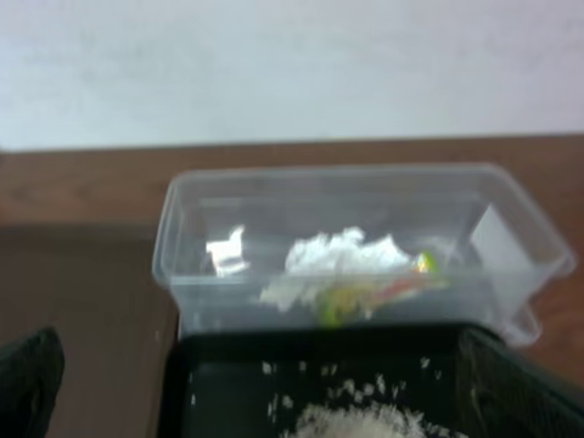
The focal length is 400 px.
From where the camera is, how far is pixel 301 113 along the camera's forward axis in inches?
22.72

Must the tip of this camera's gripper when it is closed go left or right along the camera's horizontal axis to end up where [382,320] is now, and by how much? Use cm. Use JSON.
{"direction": "right", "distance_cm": 8.4}

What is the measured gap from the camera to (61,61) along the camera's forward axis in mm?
488

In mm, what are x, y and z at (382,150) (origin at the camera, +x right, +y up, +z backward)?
(132, 102, -599)

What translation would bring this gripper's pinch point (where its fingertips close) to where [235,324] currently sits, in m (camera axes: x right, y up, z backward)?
(-0.038, -0.054, -0.233)

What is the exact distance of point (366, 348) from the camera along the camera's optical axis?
1.131 feet

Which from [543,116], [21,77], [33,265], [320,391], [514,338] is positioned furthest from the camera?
[543,116]

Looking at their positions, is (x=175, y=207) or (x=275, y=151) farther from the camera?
(x=275, y=151)

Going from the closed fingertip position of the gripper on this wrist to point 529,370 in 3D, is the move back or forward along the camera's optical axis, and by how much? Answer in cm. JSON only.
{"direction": "back", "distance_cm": 1.8}

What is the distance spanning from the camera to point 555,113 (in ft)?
2.027

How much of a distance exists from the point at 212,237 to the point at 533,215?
29.7 cm

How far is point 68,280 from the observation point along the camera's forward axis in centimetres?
39.6

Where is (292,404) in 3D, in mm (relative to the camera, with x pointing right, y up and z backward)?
(0, -150, -319)

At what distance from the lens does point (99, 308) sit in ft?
1.225

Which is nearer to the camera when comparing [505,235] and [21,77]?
[505,235]

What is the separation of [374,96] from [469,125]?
6.29 inches

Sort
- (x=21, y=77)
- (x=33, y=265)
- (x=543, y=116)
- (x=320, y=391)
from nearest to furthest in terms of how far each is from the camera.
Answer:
1. (x=320, y=391)
2. (x=33, y=265)
3. (x=21, y=77)
4. (x=543, y=116)

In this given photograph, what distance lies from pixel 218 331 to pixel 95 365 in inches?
4.50

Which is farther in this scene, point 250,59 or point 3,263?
point 250,59

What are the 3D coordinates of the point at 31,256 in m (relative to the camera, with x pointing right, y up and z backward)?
(-0.295, -0.042, -0.418)

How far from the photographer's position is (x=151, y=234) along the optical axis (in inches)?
17.68

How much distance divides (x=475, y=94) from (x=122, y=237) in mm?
517

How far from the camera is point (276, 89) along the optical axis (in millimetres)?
548

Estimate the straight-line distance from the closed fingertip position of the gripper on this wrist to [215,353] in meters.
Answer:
0.255

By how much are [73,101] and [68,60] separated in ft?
0.195

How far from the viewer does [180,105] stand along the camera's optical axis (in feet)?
1.798

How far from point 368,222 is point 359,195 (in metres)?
0.036
